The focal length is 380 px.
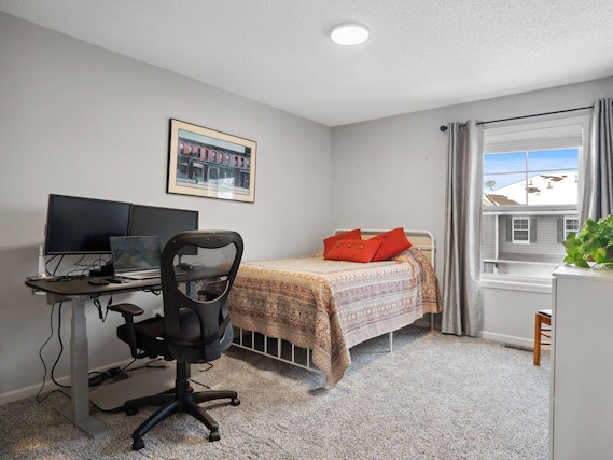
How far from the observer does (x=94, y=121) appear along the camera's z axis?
110 inches

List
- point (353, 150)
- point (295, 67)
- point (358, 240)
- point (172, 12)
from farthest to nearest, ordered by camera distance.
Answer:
1. point (353, 150)
2. point (358, 240)
3. point (295, 67)
4. point (172, 12)

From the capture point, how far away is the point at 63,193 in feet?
8.67

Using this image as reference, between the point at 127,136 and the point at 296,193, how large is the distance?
1.97 metres

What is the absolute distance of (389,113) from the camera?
4.32 m

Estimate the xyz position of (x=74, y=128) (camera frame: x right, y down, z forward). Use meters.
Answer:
(-1.61, -0.70, 2.70)

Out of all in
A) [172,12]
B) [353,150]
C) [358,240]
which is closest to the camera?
[172,12]

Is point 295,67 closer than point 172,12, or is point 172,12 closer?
point 172,12

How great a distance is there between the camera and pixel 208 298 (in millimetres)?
2158

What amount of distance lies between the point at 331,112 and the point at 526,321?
2960 millimetres

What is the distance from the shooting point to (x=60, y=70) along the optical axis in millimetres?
2646

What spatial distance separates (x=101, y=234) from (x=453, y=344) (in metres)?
3.09

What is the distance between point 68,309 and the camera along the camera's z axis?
2.70 m

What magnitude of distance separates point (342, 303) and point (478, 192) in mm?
2026

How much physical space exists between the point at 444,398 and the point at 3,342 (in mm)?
2791

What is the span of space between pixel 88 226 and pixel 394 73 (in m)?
2.60

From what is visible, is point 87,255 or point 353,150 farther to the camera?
point 353,150

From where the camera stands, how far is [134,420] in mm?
2173

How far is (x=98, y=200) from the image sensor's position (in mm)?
2502

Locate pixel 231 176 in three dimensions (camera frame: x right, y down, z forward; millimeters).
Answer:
(-728, -523, 3709)

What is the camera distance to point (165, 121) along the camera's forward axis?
126 inches

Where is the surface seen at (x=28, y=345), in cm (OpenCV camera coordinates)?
(-179, 74, 252)

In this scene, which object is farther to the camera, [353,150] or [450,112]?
[353,150]
